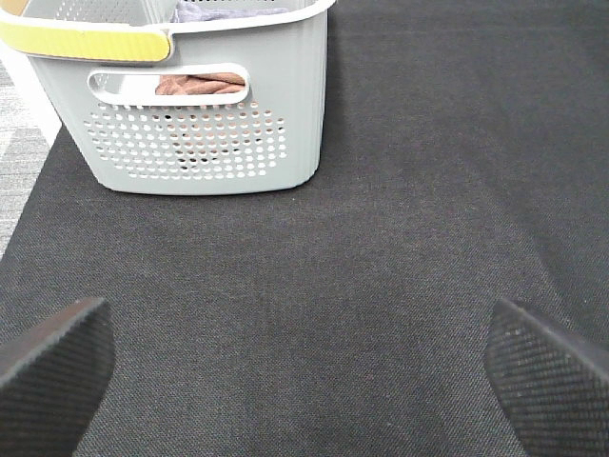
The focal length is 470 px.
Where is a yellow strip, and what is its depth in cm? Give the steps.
Pixel: (70, 43)
Edges: (83, 58), (85, 30)
Size in the image = sqrt((85 - 83)^2 + (58 - 30)^2) = 28 px
Actual size: about 1.7 cm
Depth = focal length * actual size / size in the image = 470 * 1.7 / 28 = 28.5 cm
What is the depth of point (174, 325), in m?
0.355
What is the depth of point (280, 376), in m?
0.329
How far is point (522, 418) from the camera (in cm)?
9.9
